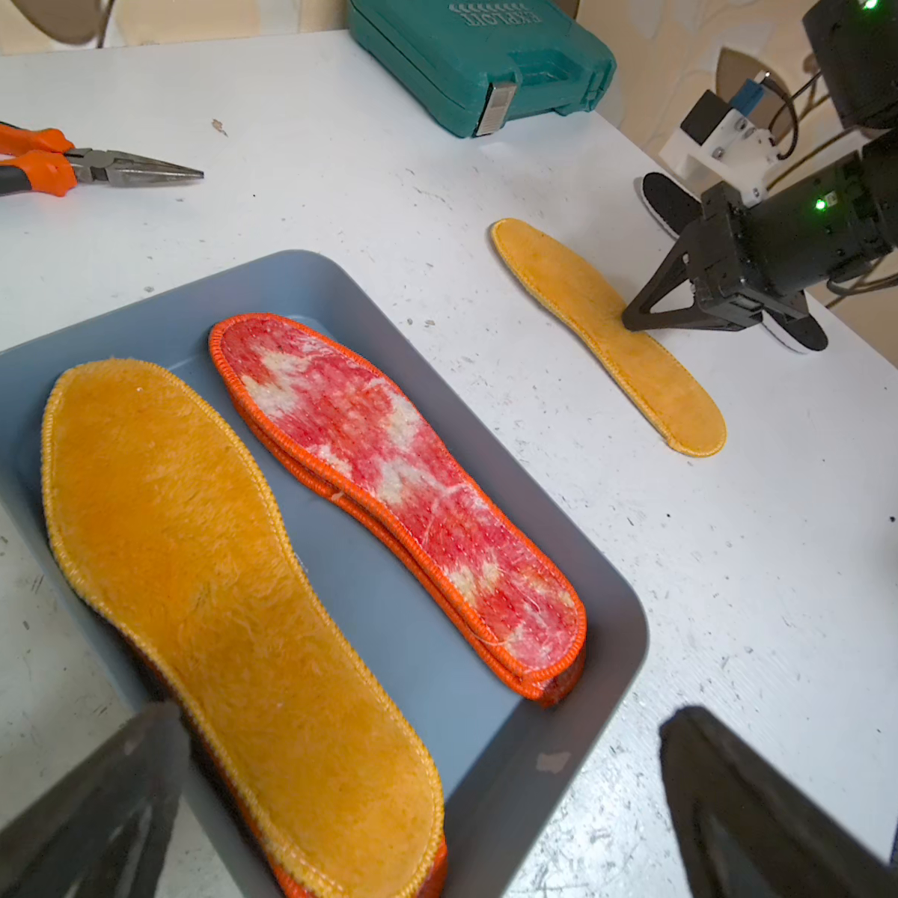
> If the arm swaps the places of the yellow insole at (x=556, y=275) and the red-speckled insole at (x=316, y=400), which way does the yellow insole at (x=556, y=275) travel in the image, right or left?
Left.
> An arm moving in from the image's left side grabs the first object it reaches horizontally. Which is it, the red-speckled insole at (x=316, y=400) or the yellow insole at (x=556, y=275)?
The red-speckled insole.
> If the camera faces along -z, as in OpenGL, which would have the smaller z coordinate, the red-speckled insole at (x=316, y=400) or the yellow insole at (x=556, y=275)?
The yellow insole.
